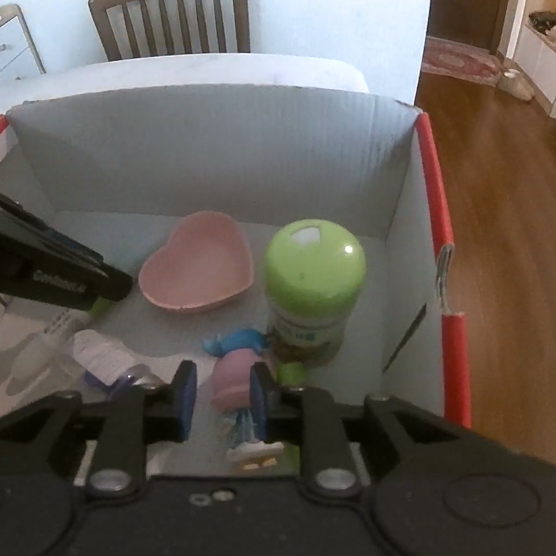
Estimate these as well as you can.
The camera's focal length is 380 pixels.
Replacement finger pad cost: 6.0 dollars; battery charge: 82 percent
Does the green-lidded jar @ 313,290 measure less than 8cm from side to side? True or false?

True.

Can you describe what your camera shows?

My gripper is over an open cardboard box holding a pink heart-shaped dish, a container with a green lid, a small pink-and-blue figurine and some other items, with a table, a chair and a wooden floor beyond.

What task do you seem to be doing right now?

I seem to be reaching into a box to pick up a small figurine.

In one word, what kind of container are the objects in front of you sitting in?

Box

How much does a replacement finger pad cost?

6.0 dollars

